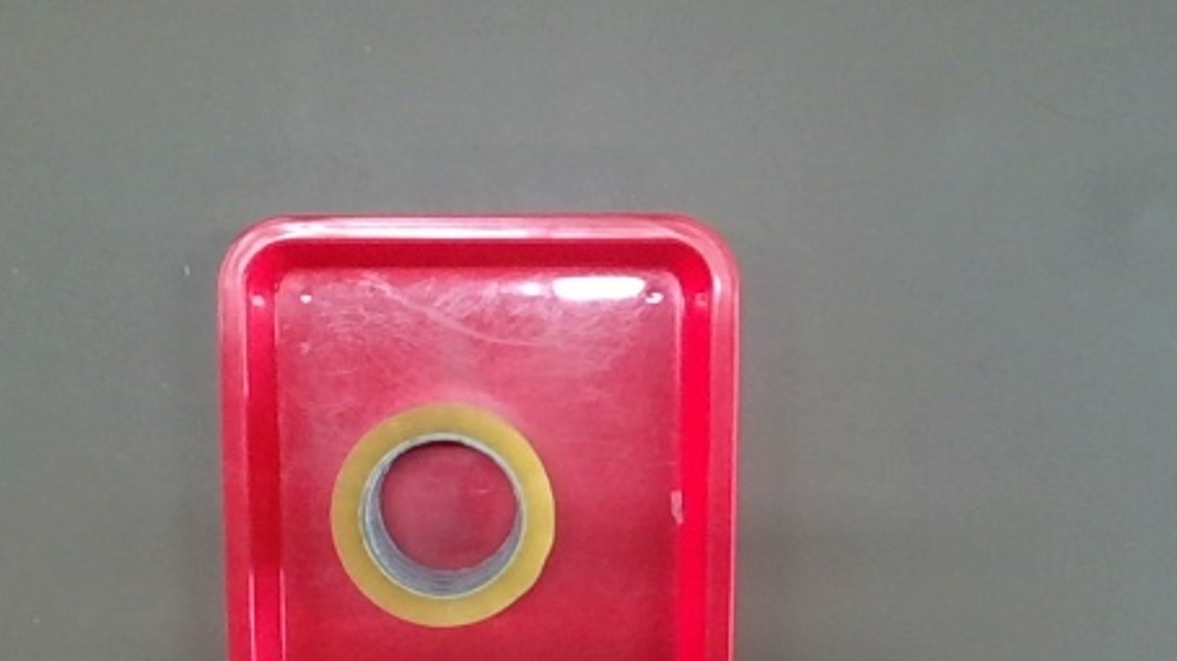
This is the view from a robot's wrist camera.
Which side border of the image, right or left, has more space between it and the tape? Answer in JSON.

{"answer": "right"}

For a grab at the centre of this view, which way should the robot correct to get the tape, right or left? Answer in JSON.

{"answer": "left"}

